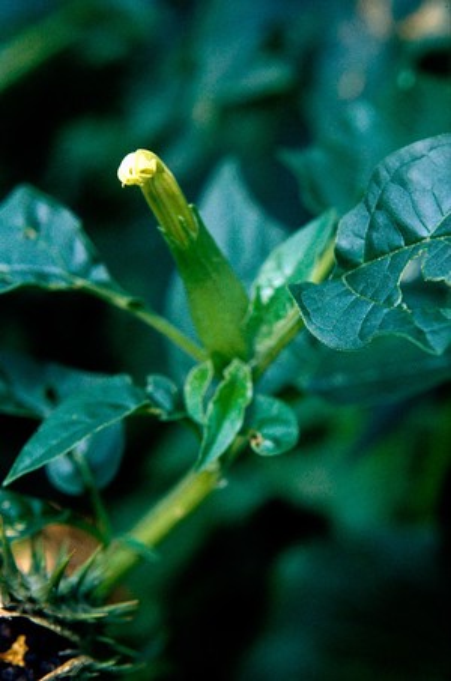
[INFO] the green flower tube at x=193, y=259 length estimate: 2.0 in
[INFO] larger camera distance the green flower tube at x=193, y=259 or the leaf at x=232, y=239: the leaf
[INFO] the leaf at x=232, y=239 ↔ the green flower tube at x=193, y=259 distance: 2.5 in
